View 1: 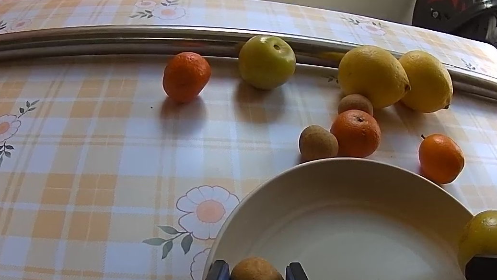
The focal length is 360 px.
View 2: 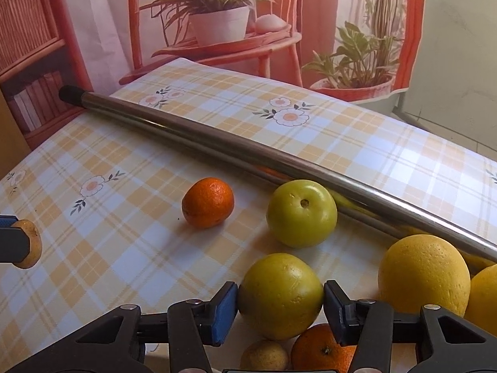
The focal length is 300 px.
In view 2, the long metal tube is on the right.
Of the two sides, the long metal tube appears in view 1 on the left.
